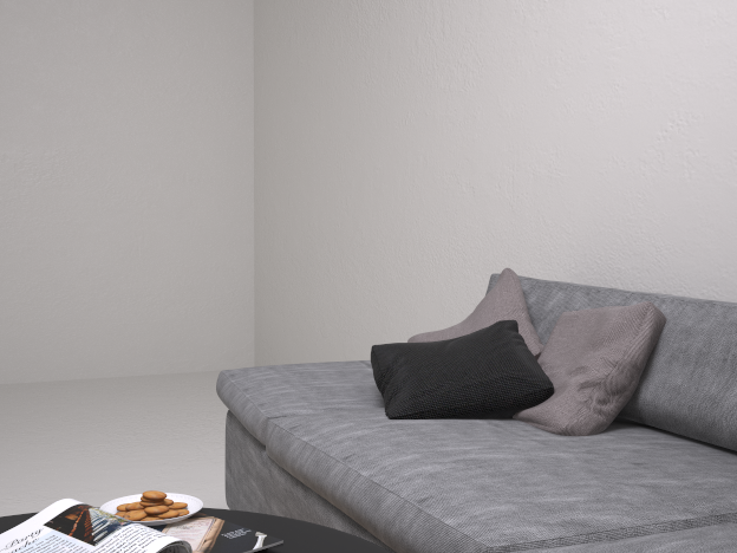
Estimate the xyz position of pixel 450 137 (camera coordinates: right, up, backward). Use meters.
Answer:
(0.32, 0.55, -4.10)

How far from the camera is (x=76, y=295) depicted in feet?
19.6

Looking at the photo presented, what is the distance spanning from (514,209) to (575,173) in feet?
1.26

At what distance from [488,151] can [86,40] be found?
3.05 m

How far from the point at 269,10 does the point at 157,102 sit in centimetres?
85

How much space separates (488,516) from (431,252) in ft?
8.38

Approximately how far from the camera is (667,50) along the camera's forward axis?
293cm

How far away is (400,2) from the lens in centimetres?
447

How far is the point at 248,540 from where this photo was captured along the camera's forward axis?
1603 mm

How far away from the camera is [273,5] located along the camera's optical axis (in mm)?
5980

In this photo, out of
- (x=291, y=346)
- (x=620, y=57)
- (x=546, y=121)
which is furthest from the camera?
(x=291, y=346)

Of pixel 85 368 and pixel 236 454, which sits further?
pixel 85 368

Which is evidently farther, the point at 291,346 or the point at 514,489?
the point at 291,346

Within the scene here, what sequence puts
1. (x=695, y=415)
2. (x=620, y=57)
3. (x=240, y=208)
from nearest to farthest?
1. (x=695, y=415)
2. (x=620, y=57)
3. (x=240, y=208)

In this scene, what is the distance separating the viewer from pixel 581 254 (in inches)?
131

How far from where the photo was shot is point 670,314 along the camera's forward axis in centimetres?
246

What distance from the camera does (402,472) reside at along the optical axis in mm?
2058

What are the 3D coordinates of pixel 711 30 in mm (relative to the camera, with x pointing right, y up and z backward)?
(915, 657, -2770)

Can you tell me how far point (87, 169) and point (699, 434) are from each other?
14.6ft

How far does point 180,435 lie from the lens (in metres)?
4.52

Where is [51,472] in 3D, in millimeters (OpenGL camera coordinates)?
(-1167, -719, -3882)

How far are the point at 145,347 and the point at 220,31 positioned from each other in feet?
6.34

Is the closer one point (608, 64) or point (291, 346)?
point (608, 64)
